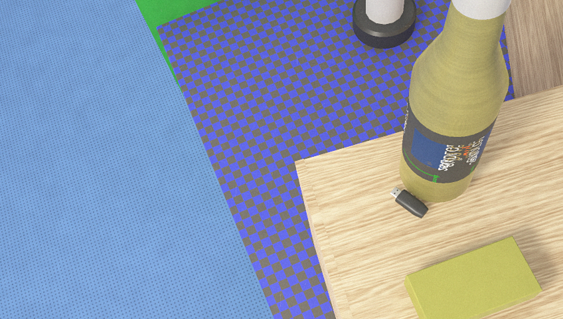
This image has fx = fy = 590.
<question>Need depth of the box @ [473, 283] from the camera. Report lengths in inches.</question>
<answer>16.9 inches</answer>
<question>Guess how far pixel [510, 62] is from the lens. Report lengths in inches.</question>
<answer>31.4 inches</answer>
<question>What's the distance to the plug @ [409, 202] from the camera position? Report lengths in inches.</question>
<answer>18.9 inches</answer>
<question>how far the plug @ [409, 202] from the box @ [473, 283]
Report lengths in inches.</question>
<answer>3.3 inches</answer>
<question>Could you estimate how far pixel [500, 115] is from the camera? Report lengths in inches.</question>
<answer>20.2 inches</answer>
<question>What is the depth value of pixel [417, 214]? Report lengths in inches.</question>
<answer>18.8 inches</answer>
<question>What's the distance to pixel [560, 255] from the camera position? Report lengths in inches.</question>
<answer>18.0 inches</answer>
